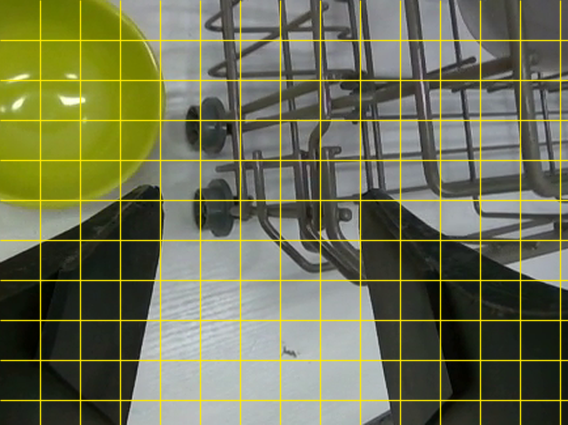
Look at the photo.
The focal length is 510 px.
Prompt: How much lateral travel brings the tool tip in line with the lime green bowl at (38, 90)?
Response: 12.6 cm to the left

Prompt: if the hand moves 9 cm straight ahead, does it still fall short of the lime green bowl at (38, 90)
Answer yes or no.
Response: yes

